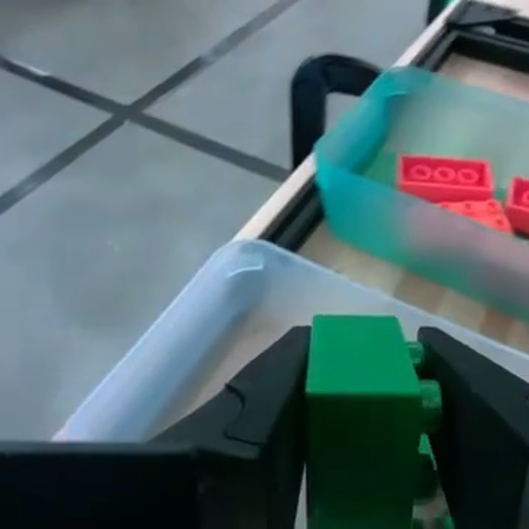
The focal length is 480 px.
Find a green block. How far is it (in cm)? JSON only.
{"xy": [362, 400], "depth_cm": 7.8}
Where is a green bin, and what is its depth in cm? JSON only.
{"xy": [362, 159], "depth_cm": 34.4}
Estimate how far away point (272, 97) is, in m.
1.891
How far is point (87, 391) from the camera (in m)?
1.133
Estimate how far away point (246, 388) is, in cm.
7.4
